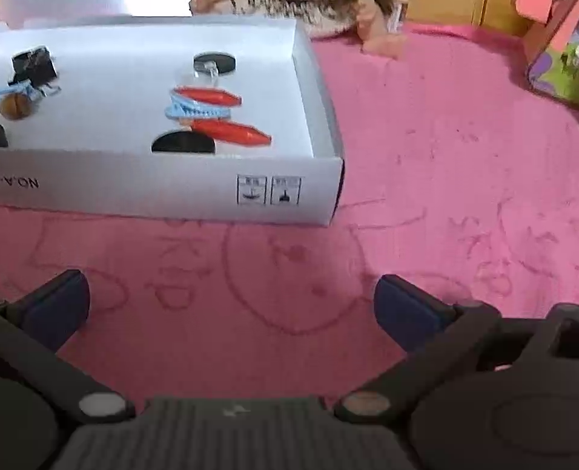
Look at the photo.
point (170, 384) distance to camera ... 5.5 in.
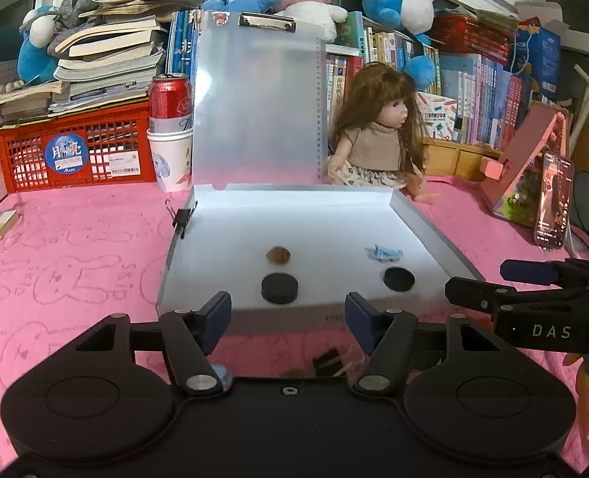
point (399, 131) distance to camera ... 18.5 in.
